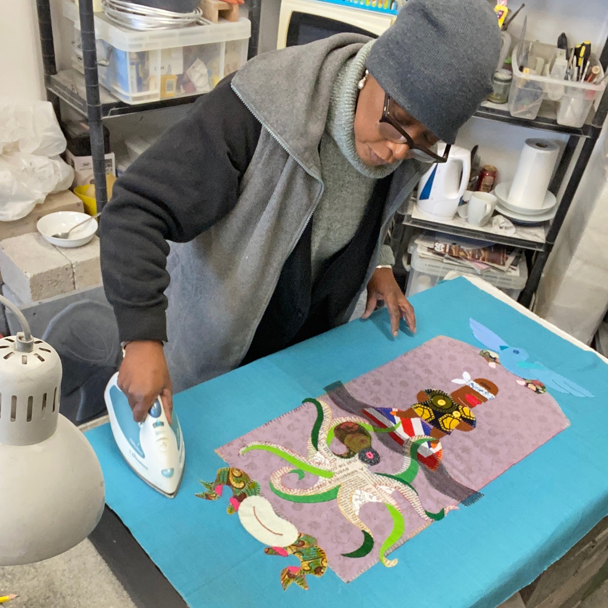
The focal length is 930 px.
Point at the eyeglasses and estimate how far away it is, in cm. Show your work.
Position in the image: (403, 137)
Opposite edges: (381, 114), (445, 161)
Size in the image = sqrt((445 - 381)^2 + (161 - 114)^2) = 79 px
Real size: about 14.6 cm
Distance from the camera = focal length * real size / size in the image = 930 * 14.6 / 79 = 171.9 cm
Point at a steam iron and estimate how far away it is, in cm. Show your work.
Position in the image: (147, 441)
Opposite edges: (108, 382), (179, 488)
Size in the image = sqrt((179 - 108)^2 + (488 - 382)^2) = 128 px
Real size: about 23.2 cm
Distance from the camera = focal length * real size / size in the image = 930 * 23.2 / 128 = 168.6 cm
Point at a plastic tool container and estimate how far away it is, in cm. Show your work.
Position in the image: (439, 270)
Opposite edges: (410, 272), (527, 280)
Size in the image = sqrt((527 - 410)^2 + (280 - 272)^2) = 117 px
Real size: about 36.4 cm
Distance from the camera = focal length * real size / size in the image = 930 * 36.4 / 117 = 289.3 cm
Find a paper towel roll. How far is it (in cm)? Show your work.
Position in the image: (533, 174)
Opposite edges: (522, 207), (545, 139)
Size in the image = sqrt((545 - 522)^2 + (207 - 139)^2) = 72 px
Real size: about 21.3 cm
Distance from the camera = focal length * real size / size in the image = 930 * 21.3 / 72 = 275.1 cm
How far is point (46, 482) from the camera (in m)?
1.289
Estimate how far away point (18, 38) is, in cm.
268.5
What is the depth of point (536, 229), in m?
2.840
